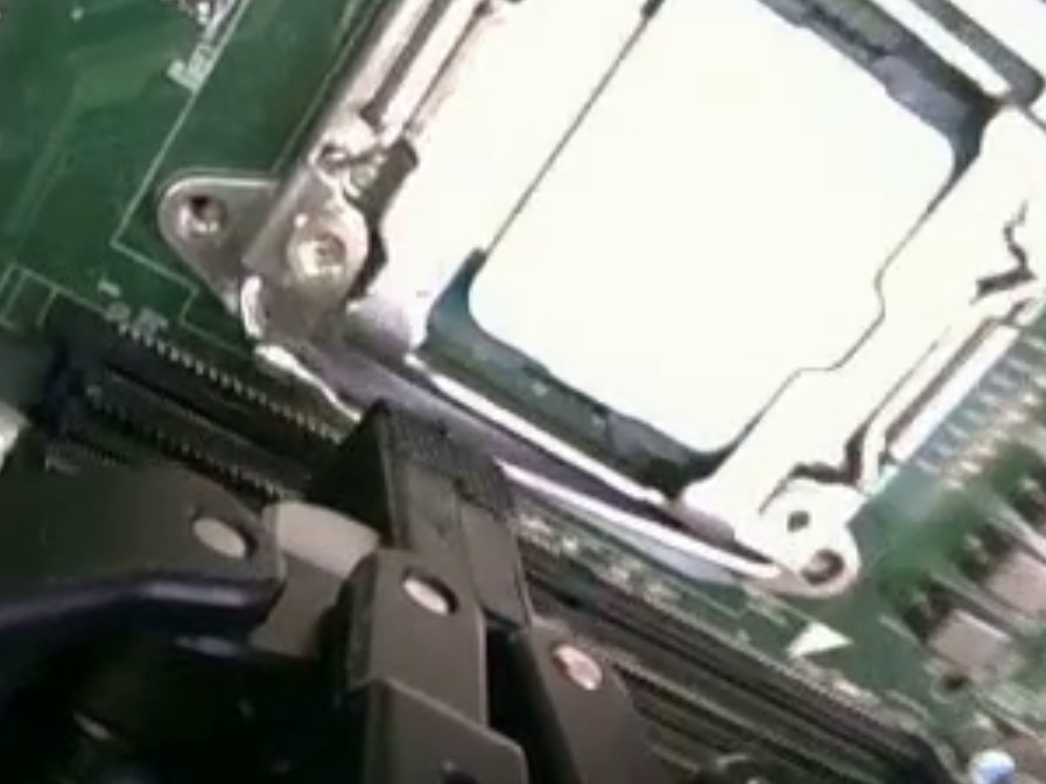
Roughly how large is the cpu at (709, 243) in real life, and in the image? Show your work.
True size ≈ 4.5 cm
Edge pixels: (599, 401), (842, 54)
Apparent size = √((842 − 599)² + (401 − 54)²) = 424 px
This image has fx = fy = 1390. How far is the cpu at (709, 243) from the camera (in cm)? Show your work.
Distance from the camera = focal length × true size ÷ apparent size = 1390 × 4.5 ÷ 424 = 14.8 cm
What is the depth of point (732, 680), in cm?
19.4
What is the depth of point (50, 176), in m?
0.152
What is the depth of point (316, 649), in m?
0.117
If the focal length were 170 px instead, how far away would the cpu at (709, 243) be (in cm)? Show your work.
Distance from the camera = focal length × true size ÷ apparent size = 170 × 4.5 ÷ 424 = 1.8 cm
